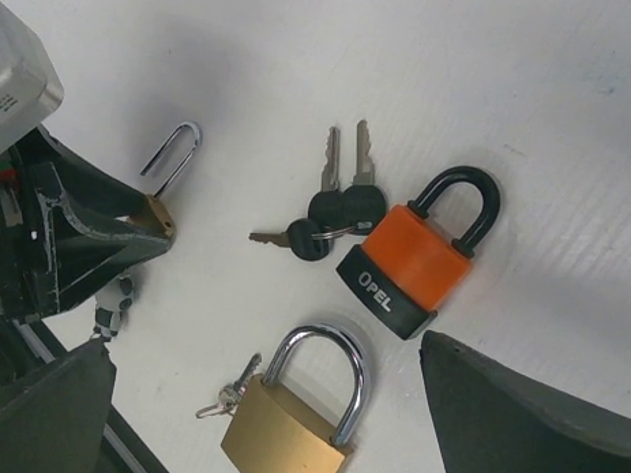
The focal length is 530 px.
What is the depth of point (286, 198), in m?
0.281
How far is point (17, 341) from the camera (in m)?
0.462
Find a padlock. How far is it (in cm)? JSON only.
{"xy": [289, 453], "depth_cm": 27.0}
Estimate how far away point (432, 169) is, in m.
0.233
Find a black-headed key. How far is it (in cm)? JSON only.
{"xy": [311, 248], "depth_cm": 26.3}
